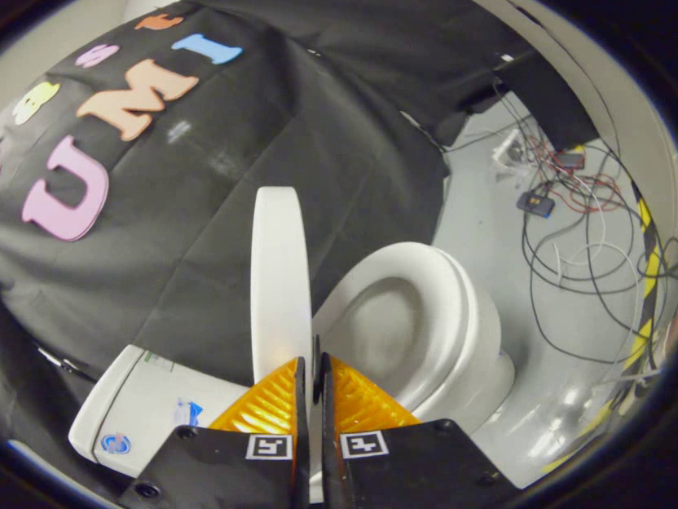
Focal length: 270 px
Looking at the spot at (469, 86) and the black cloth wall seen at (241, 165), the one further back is the spot at (469, 86).
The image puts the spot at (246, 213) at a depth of 0.681 meters.
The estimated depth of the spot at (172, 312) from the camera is 0.564 meters.
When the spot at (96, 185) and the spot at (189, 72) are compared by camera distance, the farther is the spot at (189, 72).
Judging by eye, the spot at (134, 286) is 0.519 meters from the camera.
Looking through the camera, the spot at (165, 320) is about 0.552 meters away.
